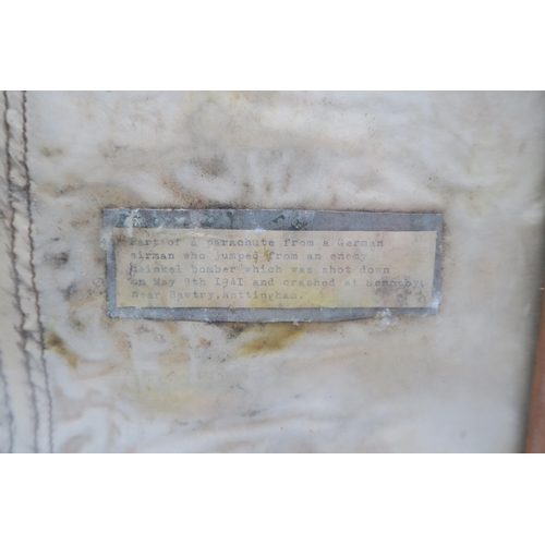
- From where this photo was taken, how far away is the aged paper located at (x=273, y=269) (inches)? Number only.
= 5.7
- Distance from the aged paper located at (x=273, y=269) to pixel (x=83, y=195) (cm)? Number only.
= 6.8
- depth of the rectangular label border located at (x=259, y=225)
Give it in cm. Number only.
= 14.5
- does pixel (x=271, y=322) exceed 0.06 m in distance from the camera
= Yes.
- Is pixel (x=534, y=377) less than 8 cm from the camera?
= No.
